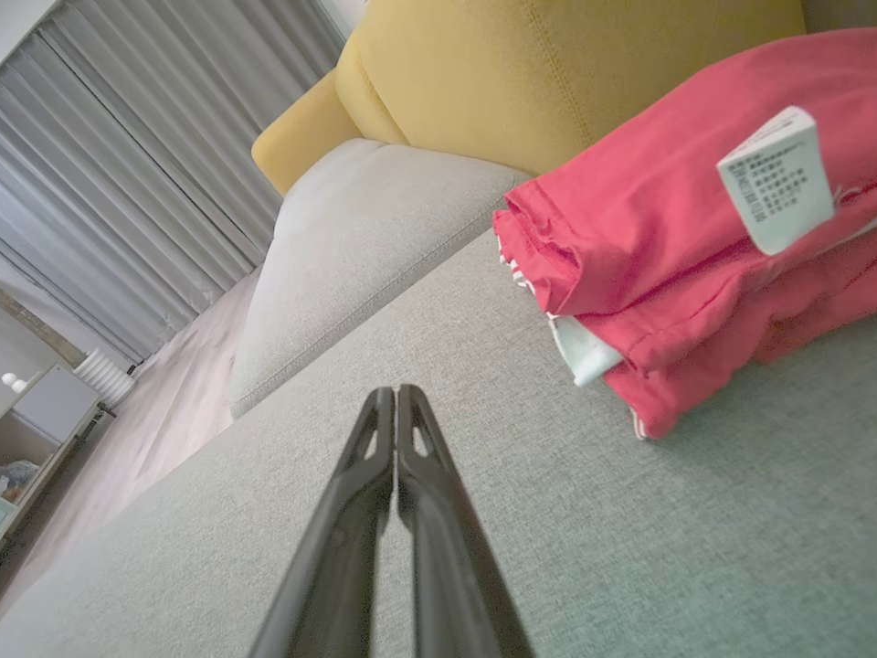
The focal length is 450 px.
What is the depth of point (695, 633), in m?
0.127
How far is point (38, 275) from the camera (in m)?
3.423
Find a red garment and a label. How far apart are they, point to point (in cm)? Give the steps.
Red garment: at (631, 249), depth ≈ 15.8 cm
Label: at (774, 176), depth ≈ 13.3 cm
Difference in the image plane ≈ 3.6 cm
Depth difference = 15.8 - 13.3 = 2.5 cm
Distance = sqrt(difference in the image plane^2 + depth difference^2) = sqrt(3.6^2 + 2.5^2) = 4.4 cm
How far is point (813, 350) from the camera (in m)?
0.157
